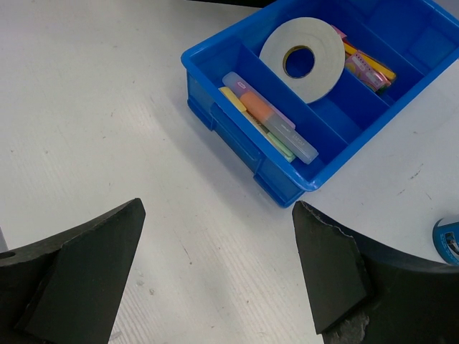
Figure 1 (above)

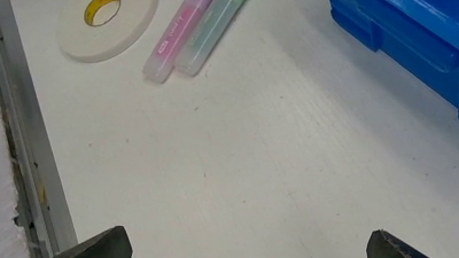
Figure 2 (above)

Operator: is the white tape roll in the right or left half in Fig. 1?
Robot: right
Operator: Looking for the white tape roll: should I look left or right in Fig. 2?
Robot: left
